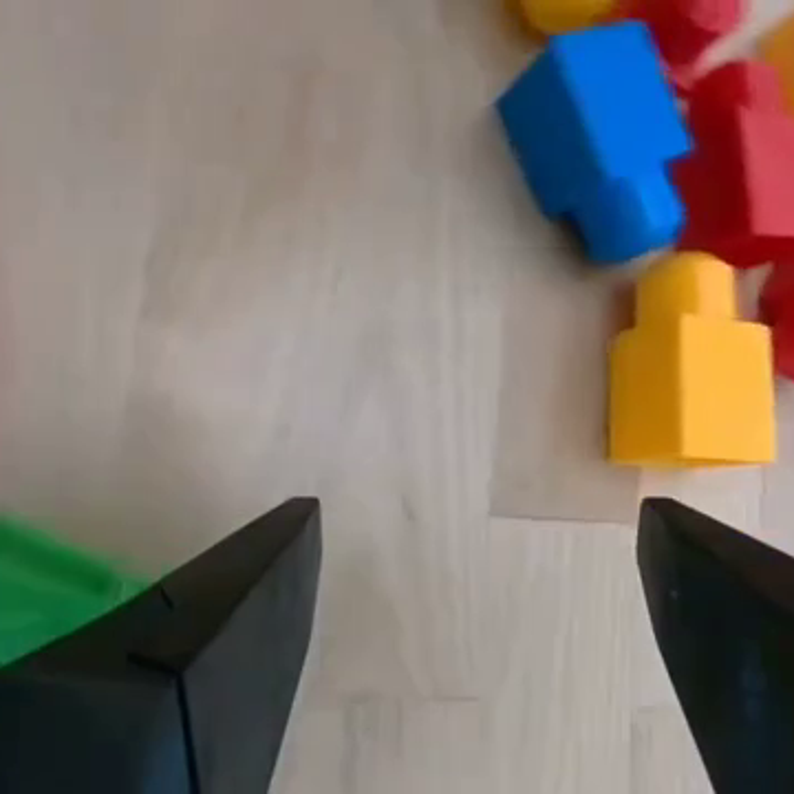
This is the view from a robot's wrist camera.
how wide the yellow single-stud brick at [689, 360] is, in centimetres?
4.2 centimetres.
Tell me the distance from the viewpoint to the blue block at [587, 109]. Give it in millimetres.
180 millimetres.
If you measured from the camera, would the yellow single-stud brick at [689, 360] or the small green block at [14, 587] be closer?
The small green block.
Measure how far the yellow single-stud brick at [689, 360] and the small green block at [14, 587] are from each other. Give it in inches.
6.2 inches.
